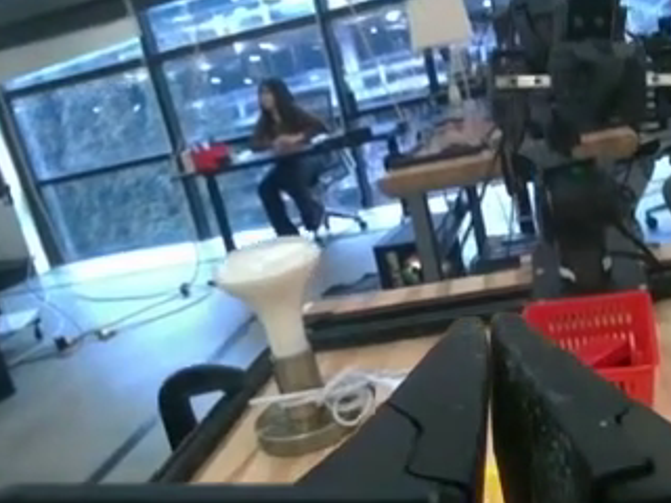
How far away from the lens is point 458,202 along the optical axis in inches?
117.78

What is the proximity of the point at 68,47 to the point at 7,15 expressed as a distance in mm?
465

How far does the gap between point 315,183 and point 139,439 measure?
1.996 m

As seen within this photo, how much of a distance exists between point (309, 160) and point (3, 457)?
2.218m

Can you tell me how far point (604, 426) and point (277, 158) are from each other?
4106 millimetres

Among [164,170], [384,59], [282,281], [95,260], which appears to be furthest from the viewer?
[95,260]

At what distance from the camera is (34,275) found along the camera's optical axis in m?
5.164

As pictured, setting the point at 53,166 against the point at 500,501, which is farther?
the point at 53,166

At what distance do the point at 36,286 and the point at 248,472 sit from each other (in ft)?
16.939

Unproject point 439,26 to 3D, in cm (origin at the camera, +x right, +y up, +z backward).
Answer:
(39.9, 86.3, -254.8)

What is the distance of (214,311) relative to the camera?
4292 mm

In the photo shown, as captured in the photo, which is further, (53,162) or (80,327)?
(53,162)

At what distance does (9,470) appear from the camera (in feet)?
9.502

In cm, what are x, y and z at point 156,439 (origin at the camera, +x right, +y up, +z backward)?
(-68.3, -72.7, -277.7)

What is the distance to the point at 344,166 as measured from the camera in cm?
426.0

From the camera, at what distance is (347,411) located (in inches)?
23.84

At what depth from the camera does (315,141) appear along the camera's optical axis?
413.6 cm

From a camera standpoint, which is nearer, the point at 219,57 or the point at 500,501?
the point at 500,501

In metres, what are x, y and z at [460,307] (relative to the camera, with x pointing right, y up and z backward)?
(0.147, -0.065, -0.789)

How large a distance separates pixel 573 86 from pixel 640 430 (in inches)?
19.92

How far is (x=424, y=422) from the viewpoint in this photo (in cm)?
6.9

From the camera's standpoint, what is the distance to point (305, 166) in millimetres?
4273

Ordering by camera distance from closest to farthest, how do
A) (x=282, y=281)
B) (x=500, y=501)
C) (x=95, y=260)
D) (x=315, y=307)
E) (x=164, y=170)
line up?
(x=500, y=501) < (x=282, y=281) < (x=315, y=307) < (x=164, y=170) < (x=95, y=260)
